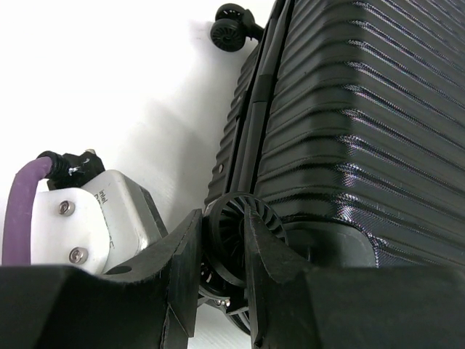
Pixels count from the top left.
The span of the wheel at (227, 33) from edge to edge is 50 millimeters.
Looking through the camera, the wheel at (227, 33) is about 396 millimeters away.
